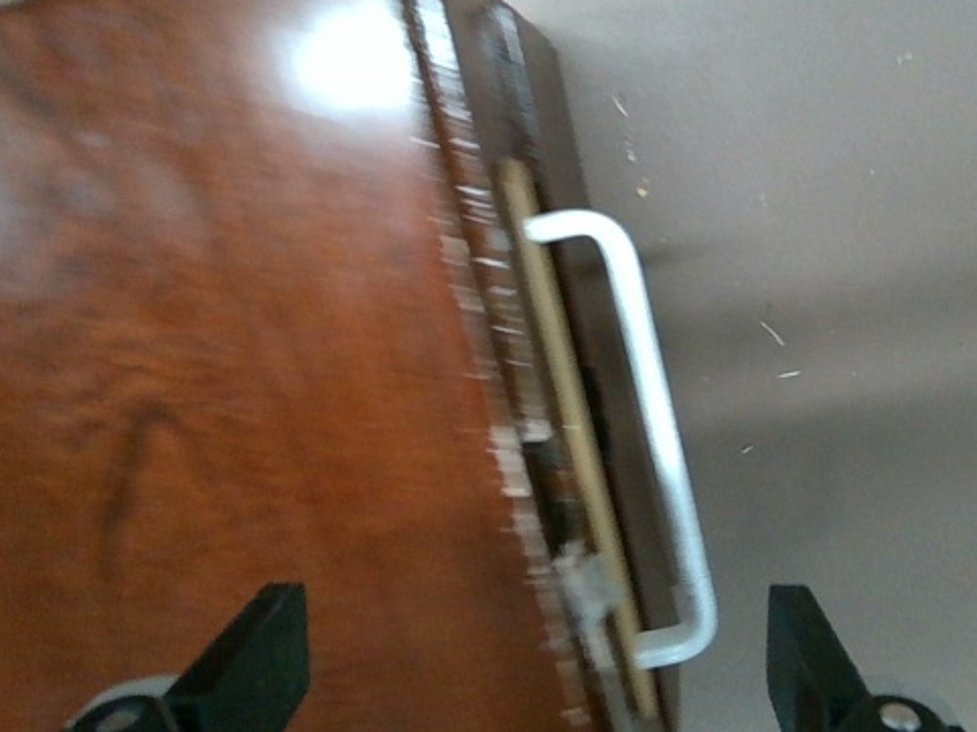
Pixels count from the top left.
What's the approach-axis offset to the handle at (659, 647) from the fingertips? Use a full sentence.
The along-axis distance from the fingertips to the handle at (659, 647) works out to 10.5 cm.
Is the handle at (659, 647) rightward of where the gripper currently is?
yes
